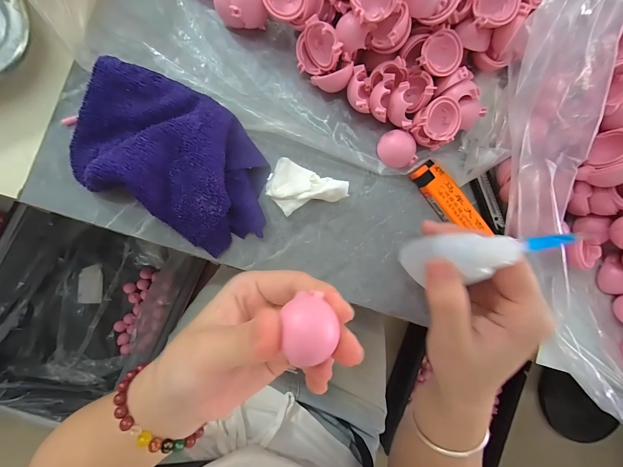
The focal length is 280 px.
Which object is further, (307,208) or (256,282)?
(307,208)

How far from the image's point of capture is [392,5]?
0.573ft

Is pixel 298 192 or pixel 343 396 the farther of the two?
pixel 343 396

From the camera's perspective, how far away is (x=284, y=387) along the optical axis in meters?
0.34

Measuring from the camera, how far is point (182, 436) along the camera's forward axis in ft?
0.64

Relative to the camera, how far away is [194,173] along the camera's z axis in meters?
0.18

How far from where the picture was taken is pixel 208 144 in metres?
0.18

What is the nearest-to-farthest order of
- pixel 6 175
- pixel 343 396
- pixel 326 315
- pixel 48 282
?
pixel 326 315 < pixel 6 175 < pixel 343 396 < pixel 48 282

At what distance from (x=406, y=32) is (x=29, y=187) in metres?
0.28

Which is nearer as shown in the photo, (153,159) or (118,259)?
(153,159)

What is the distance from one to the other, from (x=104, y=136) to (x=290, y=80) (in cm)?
13.5

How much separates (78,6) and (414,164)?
0.827ft

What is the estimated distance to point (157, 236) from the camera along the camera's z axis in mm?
203

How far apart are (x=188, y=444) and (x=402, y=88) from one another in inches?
11.49

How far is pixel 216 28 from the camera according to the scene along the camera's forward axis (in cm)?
21.0

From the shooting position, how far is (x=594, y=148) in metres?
0.21

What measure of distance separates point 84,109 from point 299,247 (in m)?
0.17

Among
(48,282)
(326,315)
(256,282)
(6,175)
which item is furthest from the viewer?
(48,282)

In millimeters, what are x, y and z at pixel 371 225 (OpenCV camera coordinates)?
(48, -6, 223)

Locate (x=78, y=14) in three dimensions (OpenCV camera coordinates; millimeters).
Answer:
(-153, -143, 184)

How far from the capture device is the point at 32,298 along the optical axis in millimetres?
696

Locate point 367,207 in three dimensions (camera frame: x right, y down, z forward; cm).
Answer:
(4.5, -2.0, 22.3)

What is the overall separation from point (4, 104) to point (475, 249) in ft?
0.99
